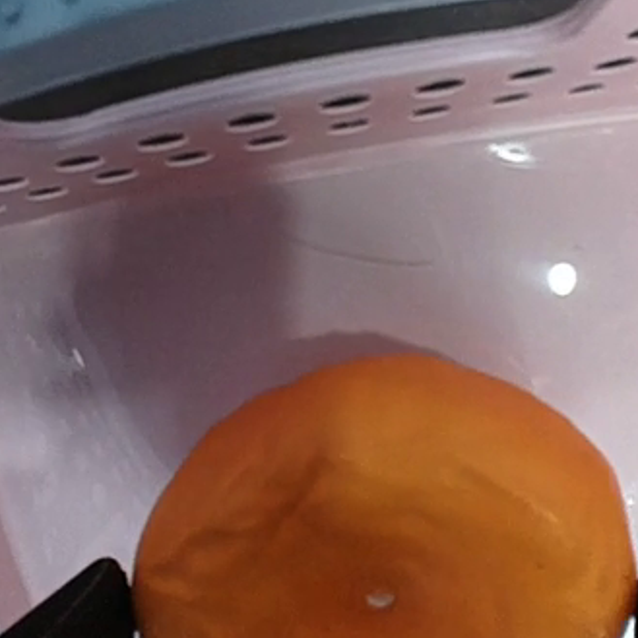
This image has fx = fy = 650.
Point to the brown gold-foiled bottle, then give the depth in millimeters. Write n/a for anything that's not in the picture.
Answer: n/a
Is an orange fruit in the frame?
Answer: yes
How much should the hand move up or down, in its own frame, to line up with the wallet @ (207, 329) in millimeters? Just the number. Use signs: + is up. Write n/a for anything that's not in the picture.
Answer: n/a
